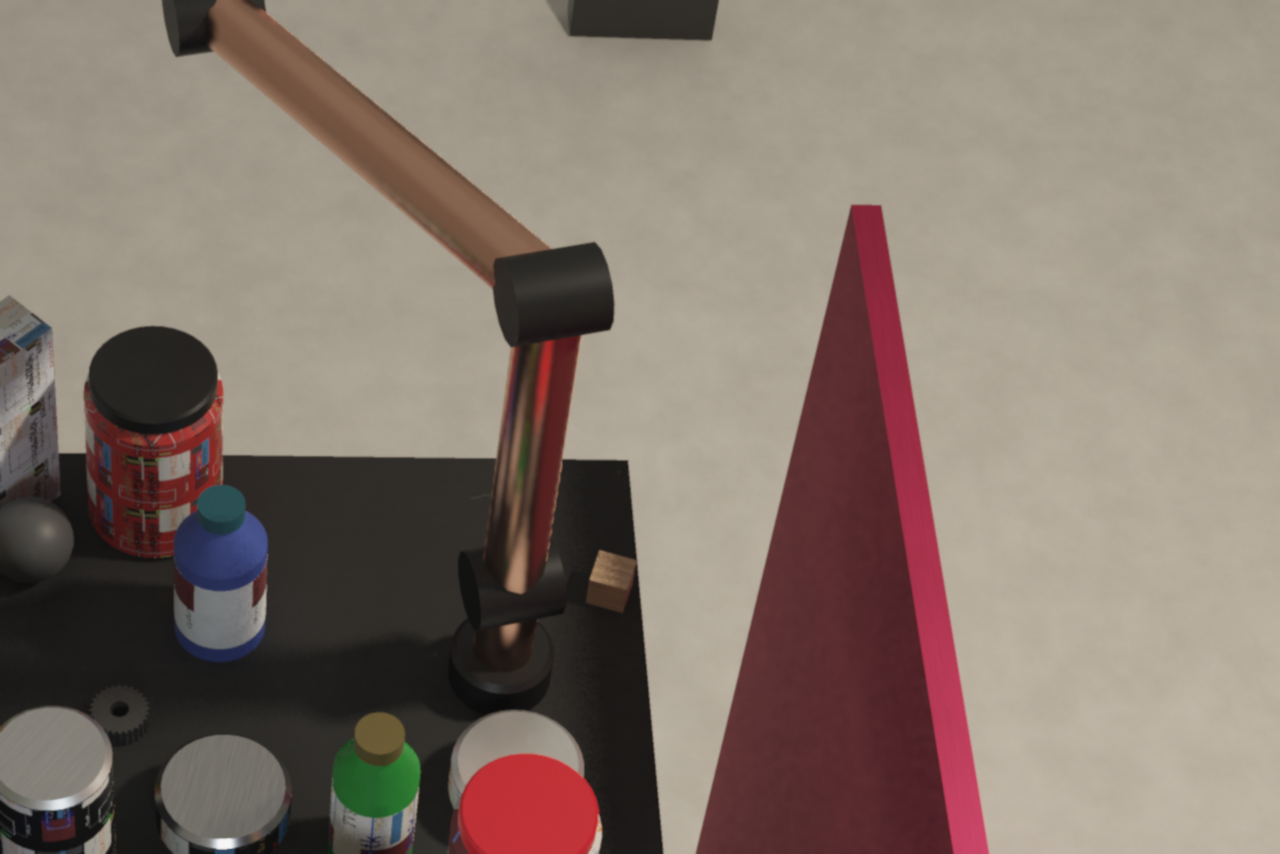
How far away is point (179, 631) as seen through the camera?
202.6cm

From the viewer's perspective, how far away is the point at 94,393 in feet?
6.478

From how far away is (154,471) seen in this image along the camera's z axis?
1.997 m

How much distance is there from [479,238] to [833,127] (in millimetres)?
1721

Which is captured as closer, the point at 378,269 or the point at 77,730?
the point at 77,730

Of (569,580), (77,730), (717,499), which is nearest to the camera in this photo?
(77,730)

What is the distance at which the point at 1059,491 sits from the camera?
314.3cm

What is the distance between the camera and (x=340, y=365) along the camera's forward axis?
10.309 feet

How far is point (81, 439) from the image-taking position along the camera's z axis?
3.045 m

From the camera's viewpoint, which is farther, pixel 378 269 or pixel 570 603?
pixel 378 269

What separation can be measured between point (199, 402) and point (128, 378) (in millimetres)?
49

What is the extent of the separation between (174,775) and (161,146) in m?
1.487

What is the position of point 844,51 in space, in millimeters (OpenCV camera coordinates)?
(233, -428, 3519)

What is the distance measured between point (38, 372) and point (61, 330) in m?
1.164

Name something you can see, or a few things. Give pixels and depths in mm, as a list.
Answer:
- jar (150, 436): 1976 mm
- gear (124, 706): 1987 mm

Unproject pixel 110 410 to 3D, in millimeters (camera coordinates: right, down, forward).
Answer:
(-337, -11, 1967)

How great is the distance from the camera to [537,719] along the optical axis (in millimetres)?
1987

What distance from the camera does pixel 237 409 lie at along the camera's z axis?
3091mm
